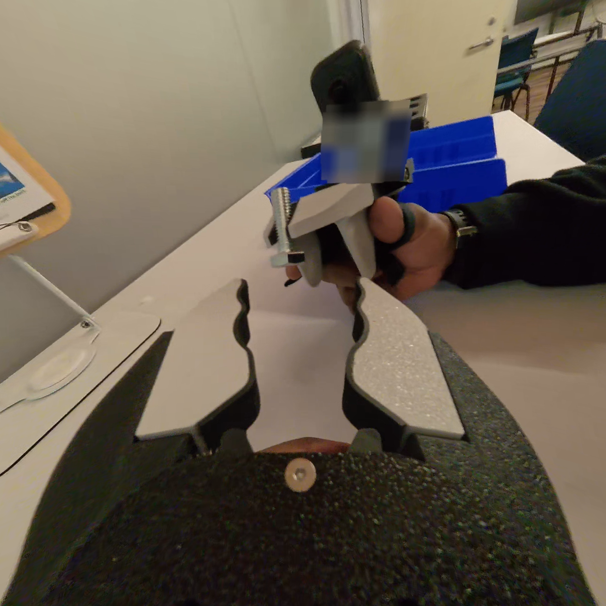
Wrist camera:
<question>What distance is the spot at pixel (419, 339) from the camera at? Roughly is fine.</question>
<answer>about 4 inches</answer>
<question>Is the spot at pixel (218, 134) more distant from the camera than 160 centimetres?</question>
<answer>no</answer>
